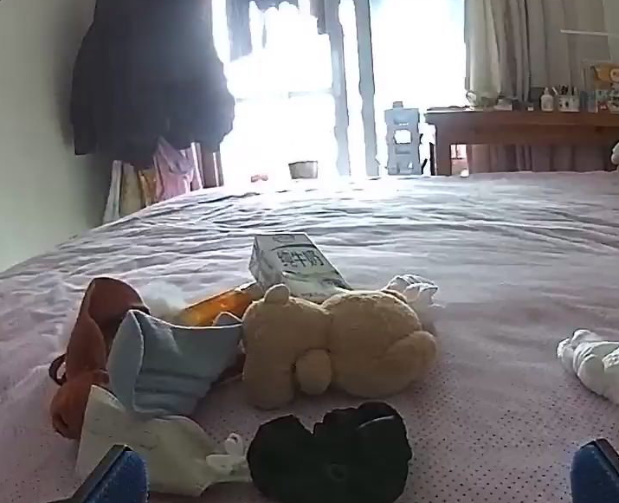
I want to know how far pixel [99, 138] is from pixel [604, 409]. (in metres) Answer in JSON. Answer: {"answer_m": 2.35}
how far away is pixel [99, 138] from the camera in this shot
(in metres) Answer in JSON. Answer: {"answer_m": 2.24}
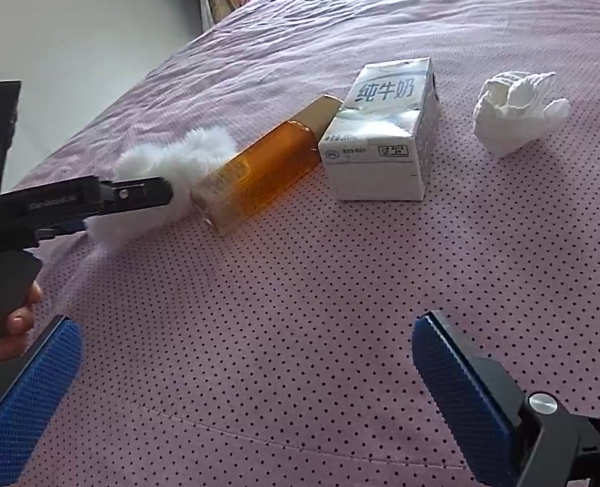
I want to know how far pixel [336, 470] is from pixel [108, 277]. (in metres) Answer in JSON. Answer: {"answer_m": 0.20}
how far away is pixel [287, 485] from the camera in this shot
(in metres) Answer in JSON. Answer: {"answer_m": 0.13}
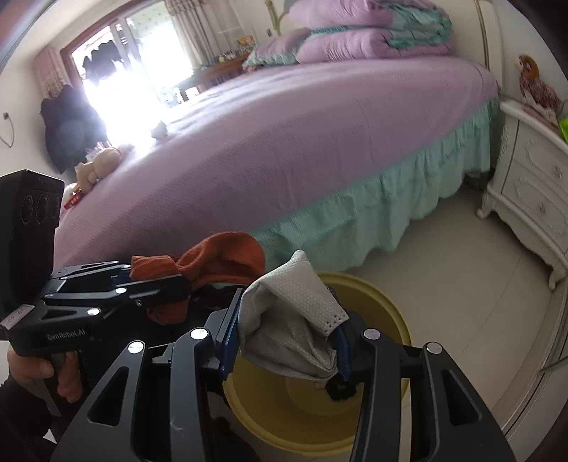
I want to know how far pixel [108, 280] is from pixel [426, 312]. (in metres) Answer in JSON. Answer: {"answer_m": 0.66}
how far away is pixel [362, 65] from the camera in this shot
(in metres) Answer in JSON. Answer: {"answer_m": 0.38}
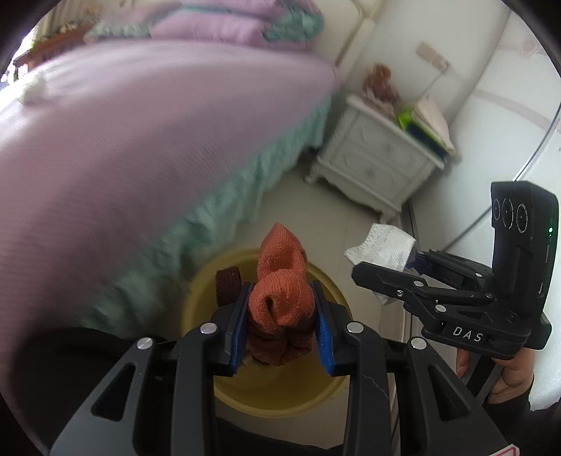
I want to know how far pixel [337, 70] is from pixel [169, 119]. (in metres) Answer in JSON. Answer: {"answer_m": 0.90}
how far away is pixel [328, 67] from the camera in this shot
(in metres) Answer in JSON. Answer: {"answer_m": 0.64}
